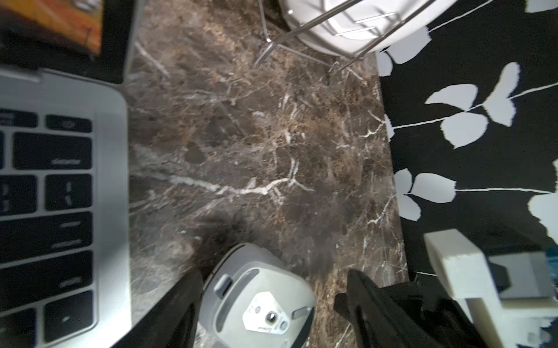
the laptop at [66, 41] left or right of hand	Left.
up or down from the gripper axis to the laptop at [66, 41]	Up.
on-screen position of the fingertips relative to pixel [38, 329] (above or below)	Above.
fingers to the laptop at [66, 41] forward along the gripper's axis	40 millimeters.
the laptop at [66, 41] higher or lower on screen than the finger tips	Higher.
